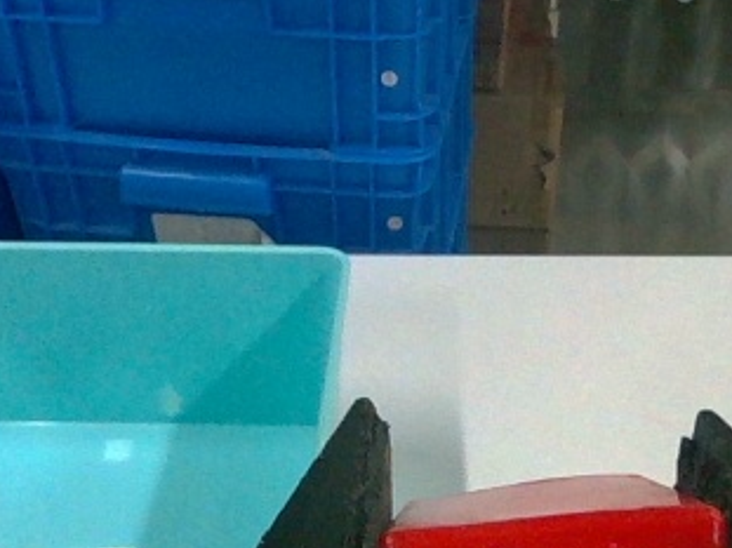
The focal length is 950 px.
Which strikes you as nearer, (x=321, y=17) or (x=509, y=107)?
(x=321, y=17)

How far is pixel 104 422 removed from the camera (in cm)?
47.1

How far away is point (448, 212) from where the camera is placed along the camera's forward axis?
779 millimetres

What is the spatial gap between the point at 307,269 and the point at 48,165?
1.053 feet

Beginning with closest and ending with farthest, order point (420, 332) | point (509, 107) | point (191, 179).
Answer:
point (420, 332), point (191, 179), point (509, 107)

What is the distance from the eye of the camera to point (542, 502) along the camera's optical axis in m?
0.09

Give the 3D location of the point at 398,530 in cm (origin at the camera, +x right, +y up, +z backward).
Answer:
(0.3, -2.3, -8.6)

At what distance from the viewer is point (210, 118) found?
63.2cm

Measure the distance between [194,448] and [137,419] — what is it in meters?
0.03

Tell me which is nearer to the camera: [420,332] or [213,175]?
[420,332]

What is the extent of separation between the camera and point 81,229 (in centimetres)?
69.5

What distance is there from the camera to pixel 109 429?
1.534 ft

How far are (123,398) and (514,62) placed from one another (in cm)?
73.5

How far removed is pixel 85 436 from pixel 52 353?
4.4 cm

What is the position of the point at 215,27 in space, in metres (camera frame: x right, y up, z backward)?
(-0.094, 0.155, -0.593)

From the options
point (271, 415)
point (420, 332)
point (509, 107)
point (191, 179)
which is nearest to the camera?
point (271, 415)

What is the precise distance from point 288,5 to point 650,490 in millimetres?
529

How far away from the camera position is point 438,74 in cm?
62.6

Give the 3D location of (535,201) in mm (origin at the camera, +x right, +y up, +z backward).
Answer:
(197, 85, -1090)

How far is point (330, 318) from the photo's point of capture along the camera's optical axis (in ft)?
1.33

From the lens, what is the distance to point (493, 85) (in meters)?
1.03

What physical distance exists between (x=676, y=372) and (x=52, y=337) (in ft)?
1.05
